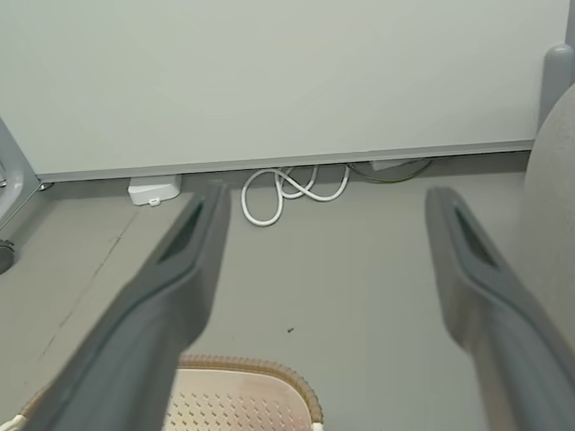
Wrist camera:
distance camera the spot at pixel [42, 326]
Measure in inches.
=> About 30.8 inches
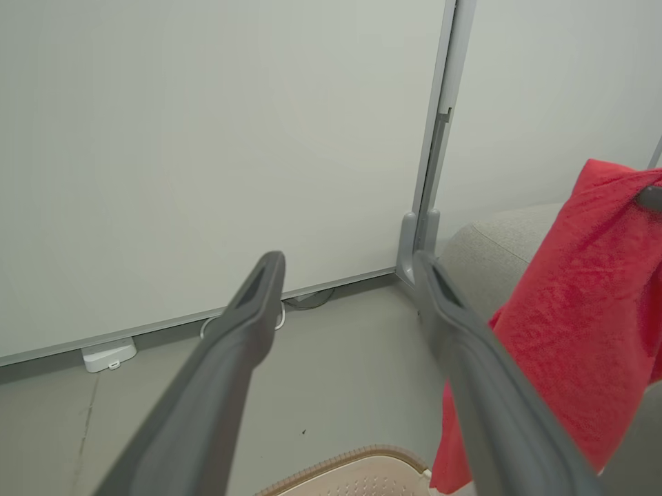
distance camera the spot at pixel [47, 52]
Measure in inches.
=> About 18.1 inches
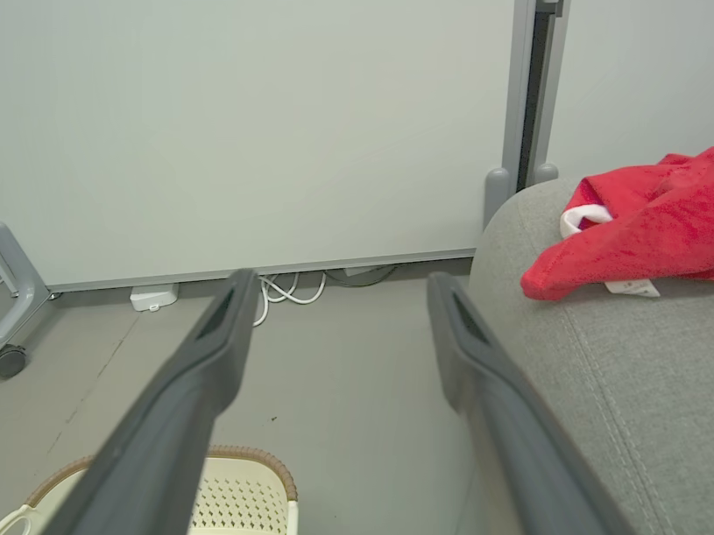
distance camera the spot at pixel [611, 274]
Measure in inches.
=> About 11.1 inches
